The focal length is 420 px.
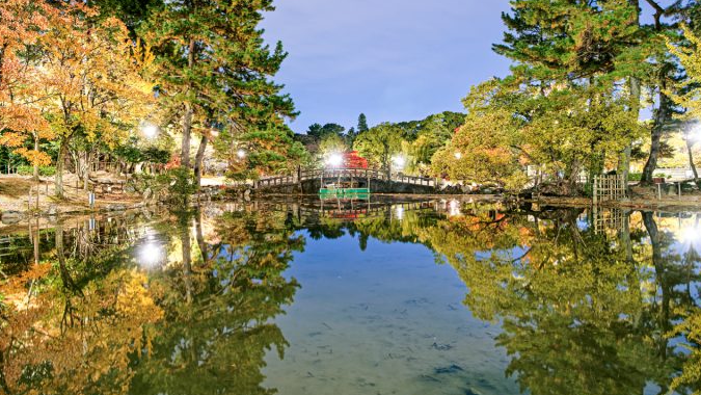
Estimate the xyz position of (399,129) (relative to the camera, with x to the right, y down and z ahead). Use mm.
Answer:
(6994, -10258, 61630)

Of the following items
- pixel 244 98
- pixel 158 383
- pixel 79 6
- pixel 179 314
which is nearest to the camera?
pixel 158 383

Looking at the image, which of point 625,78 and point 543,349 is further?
point 625,78

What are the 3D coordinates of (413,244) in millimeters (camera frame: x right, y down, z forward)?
(1974, 1475, 13530)

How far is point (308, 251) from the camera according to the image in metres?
12.3

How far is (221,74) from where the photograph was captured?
94.2 feet

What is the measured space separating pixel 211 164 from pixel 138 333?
54814 mm

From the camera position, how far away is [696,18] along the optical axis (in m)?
24.2

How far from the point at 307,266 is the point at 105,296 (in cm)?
447

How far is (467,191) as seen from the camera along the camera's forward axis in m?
40.9

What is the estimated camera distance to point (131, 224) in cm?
1694

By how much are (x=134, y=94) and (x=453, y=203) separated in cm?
2265

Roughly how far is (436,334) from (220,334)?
302 cm

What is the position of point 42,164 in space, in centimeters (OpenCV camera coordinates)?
(-2491, -269, 3225)

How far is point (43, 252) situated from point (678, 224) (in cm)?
2265

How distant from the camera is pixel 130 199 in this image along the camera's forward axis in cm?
2626

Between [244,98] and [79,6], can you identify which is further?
[244,98]

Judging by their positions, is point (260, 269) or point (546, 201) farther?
point (546, 201)

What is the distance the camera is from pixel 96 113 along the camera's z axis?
20655mm

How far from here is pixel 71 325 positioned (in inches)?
228

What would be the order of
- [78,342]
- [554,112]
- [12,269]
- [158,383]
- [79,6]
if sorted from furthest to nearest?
[554,112]
[79,6]
[12,269]
[78,342]
[158,383]

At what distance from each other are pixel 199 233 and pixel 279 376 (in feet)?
35.9

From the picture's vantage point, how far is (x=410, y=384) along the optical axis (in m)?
4.60
